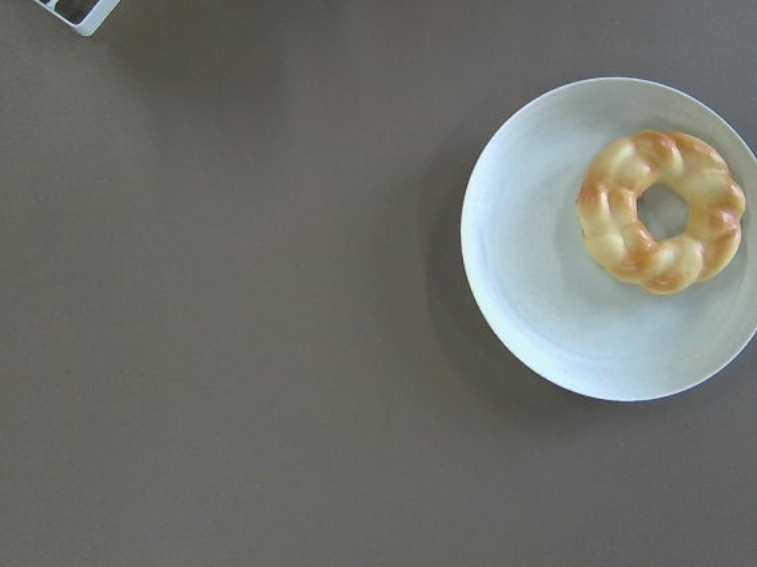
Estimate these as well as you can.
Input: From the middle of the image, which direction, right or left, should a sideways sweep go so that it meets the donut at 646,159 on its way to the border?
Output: Right.
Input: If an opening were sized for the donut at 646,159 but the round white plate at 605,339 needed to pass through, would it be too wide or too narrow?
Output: Too narrow.
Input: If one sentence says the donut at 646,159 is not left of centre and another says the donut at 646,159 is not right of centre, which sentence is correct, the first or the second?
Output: The first.
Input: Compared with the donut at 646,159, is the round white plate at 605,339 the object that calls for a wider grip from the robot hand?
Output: Yes.
